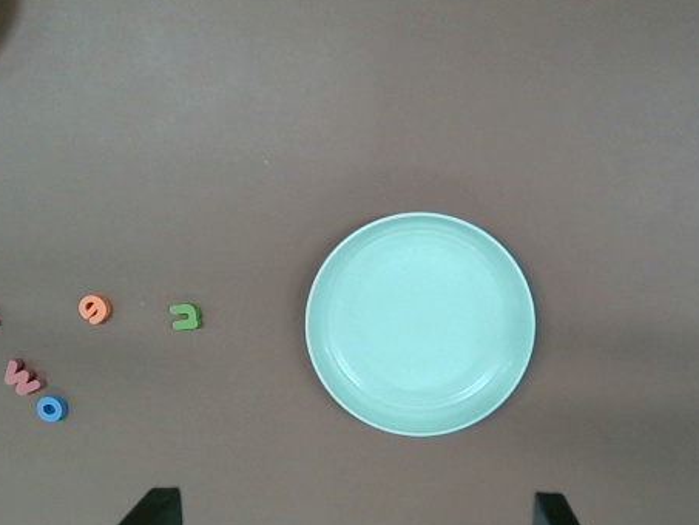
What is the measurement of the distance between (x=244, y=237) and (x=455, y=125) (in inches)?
8.25

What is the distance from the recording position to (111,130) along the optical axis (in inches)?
21.55

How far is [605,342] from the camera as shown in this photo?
0.51 m

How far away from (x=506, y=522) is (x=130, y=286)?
41.8 centimetres

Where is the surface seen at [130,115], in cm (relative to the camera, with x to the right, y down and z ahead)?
(-19.0, -12.8, 54.3)

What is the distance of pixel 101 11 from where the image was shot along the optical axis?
53.4 cm

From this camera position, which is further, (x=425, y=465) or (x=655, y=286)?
(x=425, y=465)

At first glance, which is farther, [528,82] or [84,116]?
[84,116]

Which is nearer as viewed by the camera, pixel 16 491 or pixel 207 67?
pixel 207 67

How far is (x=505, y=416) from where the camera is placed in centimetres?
53.6

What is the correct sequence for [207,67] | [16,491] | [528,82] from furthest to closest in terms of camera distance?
[16,491] → [207,67] → [528,82]

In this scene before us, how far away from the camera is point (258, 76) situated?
52.3cm

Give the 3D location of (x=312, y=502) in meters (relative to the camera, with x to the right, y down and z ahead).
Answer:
(-0.035, 0.233, 0.574)

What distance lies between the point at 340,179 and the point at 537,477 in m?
0.33

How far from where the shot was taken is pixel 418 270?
1.709 ft

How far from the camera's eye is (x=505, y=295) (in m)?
0.51

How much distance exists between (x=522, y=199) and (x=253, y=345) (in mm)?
275

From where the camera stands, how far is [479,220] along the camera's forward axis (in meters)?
0.52

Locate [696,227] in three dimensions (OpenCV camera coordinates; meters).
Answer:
(0.299, -0.030, 0.490)

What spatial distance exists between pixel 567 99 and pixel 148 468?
1.695 ft

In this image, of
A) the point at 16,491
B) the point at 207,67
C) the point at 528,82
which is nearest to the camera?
the point at 528,82

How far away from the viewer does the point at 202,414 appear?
576 millimetres

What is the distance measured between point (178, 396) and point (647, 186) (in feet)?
1.53
